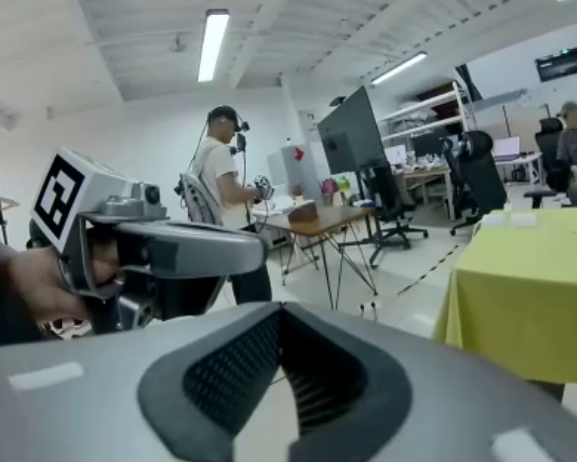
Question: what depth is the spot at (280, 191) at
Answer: Approximately 254.6 cm.

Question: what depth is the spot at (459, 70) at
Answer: Approximately 409.1 cm.

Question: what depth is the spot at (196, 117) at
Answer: Approximately 283.9 cm.

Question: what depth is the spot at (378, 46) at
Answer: Approximately 277.4 cm.

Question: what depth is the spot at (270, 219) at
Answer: Approximately 213.6 cm.

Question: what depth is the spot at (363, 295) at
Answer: Approximately 184.7 cm.

